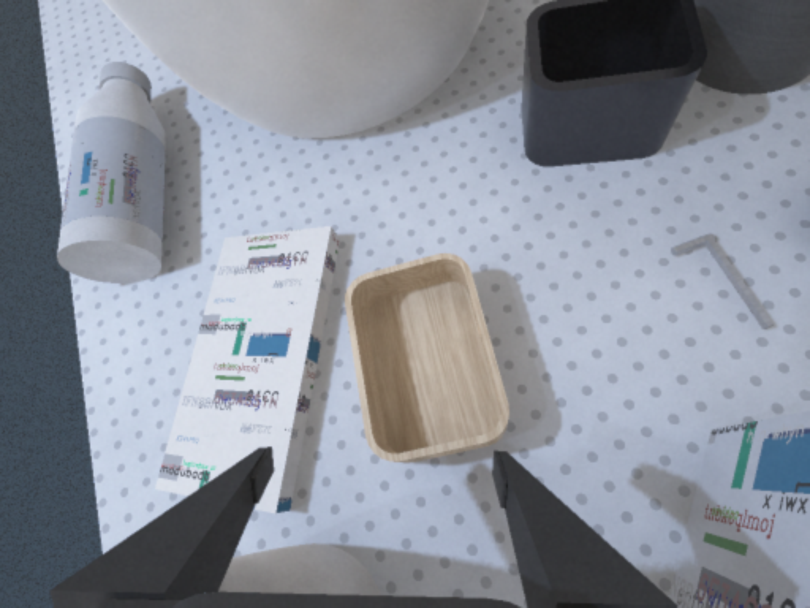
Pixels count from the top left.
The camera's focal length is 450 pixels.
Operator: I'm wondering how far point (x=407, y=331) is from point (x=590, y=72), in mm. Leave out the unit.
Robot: 178
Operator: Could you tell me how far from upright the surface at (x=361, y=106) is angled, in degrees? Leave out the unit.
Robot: 18
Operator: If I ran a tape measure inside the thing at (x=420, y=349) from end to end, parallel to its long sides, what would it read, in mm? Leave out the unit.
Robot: 81
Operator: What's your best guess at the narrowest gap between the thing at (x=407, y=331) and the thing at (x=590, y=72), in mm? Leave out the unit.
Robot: 80
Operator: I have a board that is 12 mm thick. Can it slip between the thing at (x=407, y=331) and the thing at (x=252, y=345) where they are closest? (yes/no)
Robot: Yes
